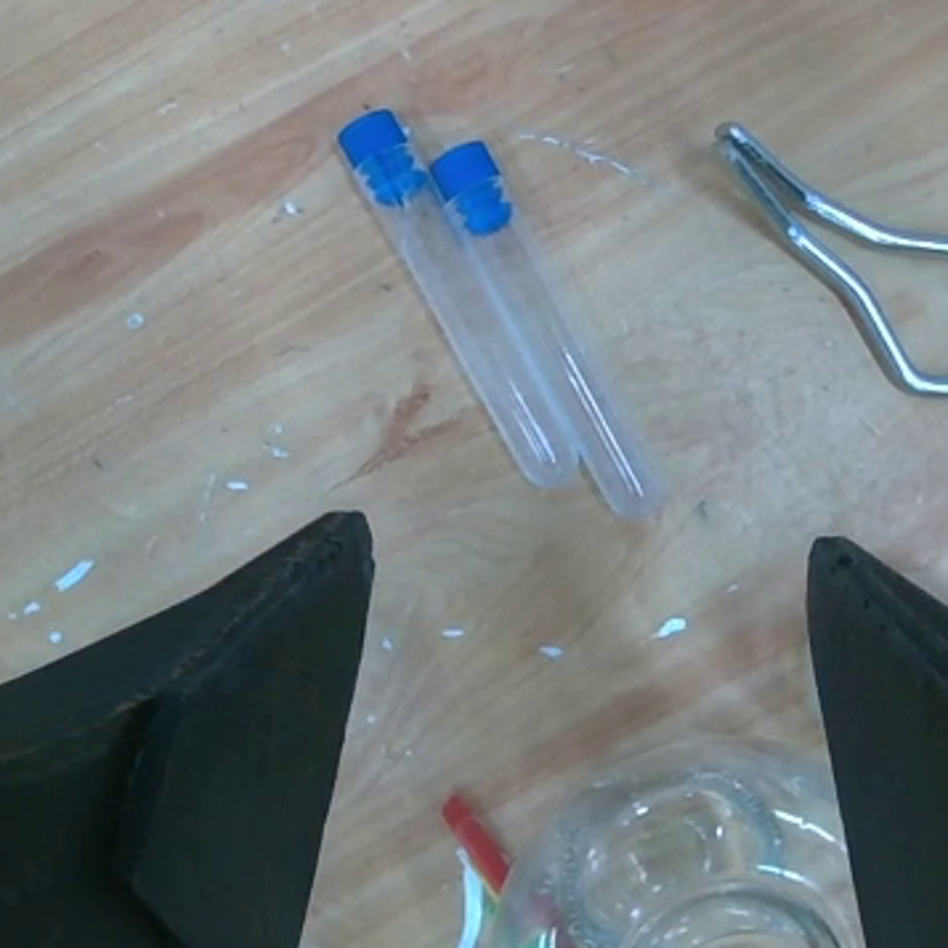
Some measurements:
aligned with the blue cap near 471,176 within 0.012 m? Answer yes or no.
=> no
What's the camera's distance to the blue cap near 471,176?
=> 0.211 m
